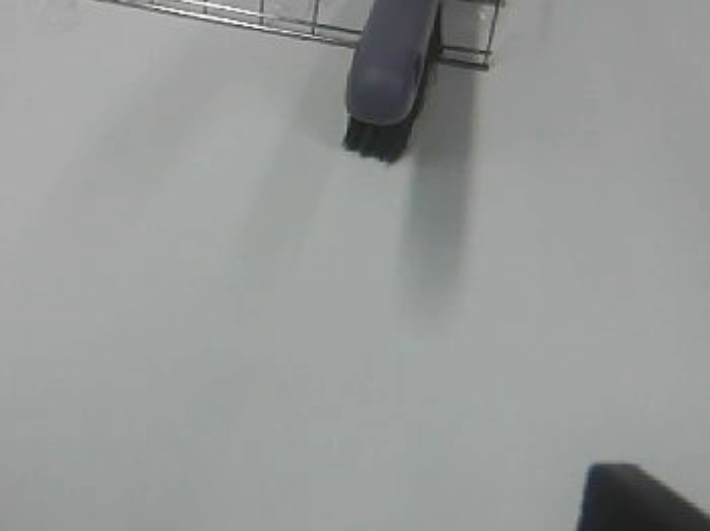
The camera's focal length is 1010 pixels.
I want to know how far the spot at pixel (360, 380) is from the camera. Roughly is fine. 46 centimeters
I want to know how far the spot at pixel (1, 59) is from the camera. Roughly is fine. 59 centimeters
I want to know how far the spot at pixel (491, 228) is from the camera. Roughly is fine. 54 centimeters
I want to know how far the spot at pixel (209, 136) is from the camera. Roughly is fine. 57 centimeters
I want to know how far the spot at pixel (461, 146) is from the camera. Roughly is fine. 59 centimeters
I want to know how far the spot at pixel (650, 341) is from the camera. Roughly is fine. 50 centimeters
